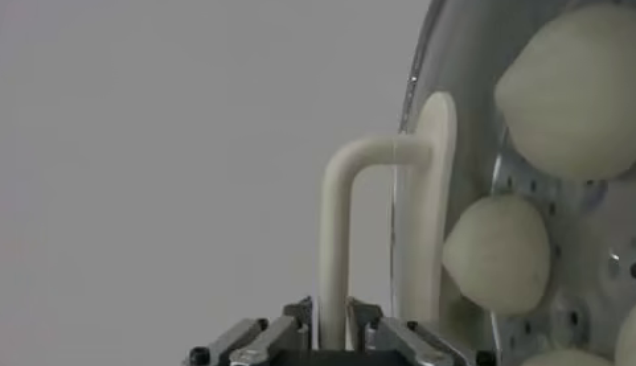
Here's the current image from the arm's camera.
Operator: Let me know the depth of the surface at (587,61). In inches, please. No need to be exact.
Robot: 7
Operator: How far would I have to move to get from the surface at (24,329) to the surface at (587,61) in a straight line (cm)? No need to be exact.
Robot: 64
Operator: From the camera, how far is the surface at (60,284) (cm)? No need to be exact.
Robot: 53
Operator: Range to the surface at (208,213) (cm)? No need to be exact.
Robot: 53
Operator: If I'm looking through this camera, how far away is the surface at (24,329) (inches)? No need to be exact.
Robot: 21
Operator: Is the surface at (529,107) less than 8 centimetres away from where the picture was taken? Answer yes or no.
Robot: No.
